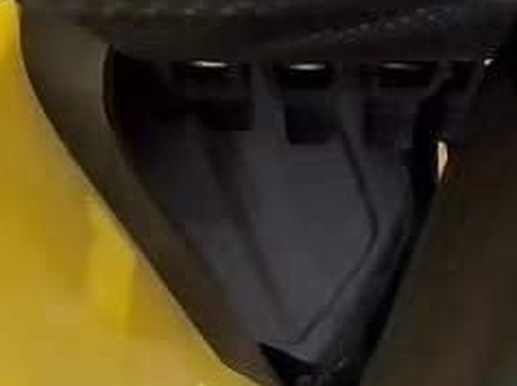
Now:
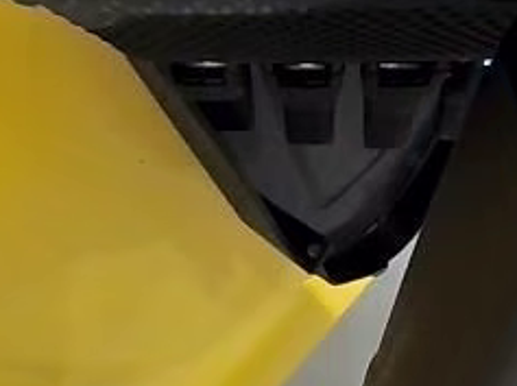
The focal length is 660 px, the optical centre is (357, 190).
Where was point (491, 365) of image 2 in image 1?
on the gripper
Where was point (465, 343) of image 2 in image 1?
on the gripper
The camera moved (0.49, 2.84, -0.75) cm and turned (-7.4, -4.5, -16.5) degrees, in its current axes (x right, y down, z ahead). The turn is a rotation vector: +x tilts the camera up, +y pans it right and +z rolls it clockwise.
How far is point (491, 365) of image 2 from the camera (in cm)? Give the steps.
Match in image 1: it moves with the camera, so can't triangulate
Depth by eye ~ 6.3 cm
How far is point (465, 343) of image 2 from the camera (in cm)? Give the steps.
Match in image 1: it moves with the camera, so can't triangulate
Depth by eye ~ 6.6 cm
